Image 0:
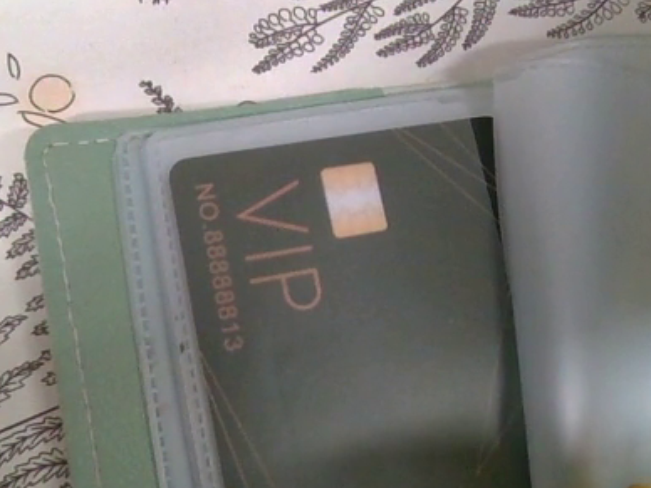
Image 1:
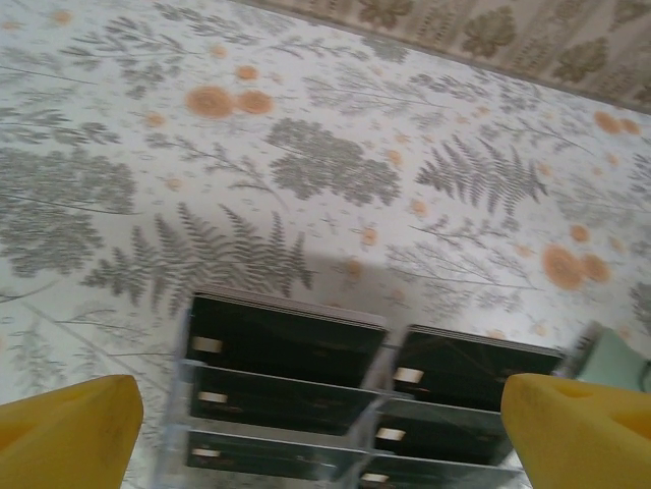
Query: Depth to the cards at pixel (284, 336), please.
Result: 0.177 meters
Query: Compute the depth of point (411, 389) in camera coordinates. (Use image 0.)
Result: 0.094 meters
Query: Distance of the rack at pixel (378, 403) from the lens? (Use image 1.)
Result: 0.190 meters
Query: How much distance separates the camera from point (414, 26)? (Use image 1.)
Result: 0.489 meters
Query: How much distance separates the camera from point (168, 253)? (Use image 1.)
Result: 0.287 meters
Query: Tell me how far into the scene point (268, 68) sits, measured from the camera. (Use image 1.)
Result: 0.398 meters
